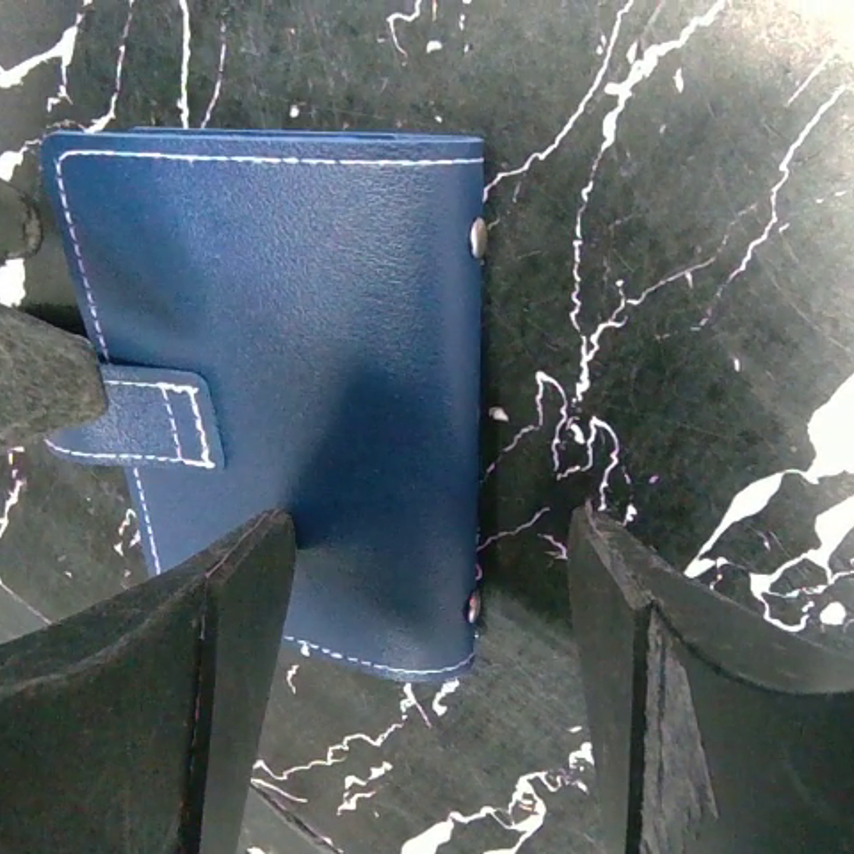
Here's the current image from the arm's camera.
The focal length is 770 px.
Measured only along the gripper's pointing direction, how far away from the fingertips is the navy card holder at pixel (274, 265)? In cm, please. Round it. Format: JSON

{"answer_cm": 2}

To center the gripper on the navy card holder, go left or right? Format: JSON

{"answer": "left"}

